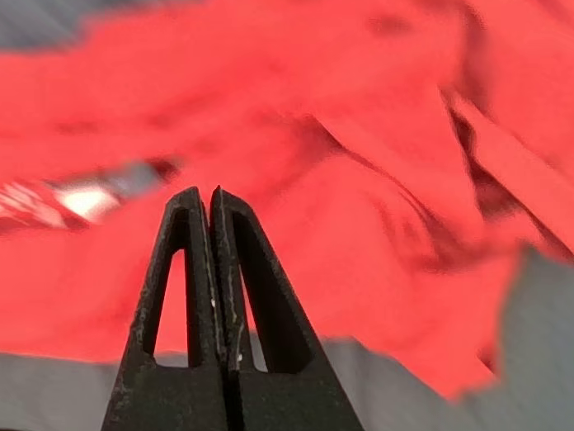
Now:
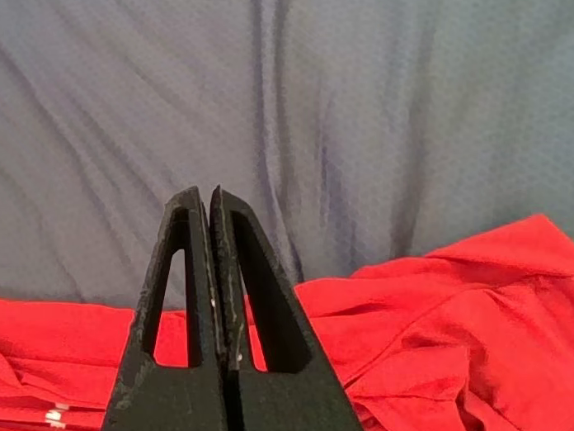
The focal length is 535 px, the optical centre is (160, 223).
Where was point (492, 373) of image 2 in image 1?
[483, 64]
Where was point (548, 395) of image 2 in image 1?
[554, 83]
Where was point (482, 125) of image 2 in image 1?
out of view
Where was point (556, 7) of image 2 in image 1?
out of view
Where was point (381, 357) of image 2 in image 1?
[339, 58]
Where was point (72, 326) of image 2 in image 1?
out of view
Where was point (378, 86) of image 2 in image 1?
out of view
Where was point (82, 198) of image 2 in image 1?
out of view
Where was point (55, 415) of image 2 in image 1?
out of view
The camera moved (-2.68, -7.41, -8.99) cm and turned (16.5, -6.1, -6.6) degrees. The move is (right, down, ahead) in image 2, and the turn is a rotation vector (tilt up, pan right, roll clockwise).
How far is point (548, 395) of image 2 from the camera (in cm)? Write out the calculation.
Same point in image 1: (554, 83)
Lens distortion: small
Without the rotation = (554, 83) rotated by (-16.5, 6.1, 6.6) degrees = (645, 287)
Parallax in y = 287 - 395 = -108 px
Pixels from centre = 287 - 223 = 64 px
Depth = (focal length · move down - pixels from centre · move ahead) / parallax = (535 · (-7.41) - 64 · (-8.99)) / (-108) = (-3964.35 - (-575.36)) / (-108) = -3388.99 / (-108) = 31.4 cm
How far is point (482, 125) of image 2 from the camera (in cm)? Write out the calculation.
Same point in image 1: out of view, so can't triangulate
Depth by eye ≈ 38.9 cm
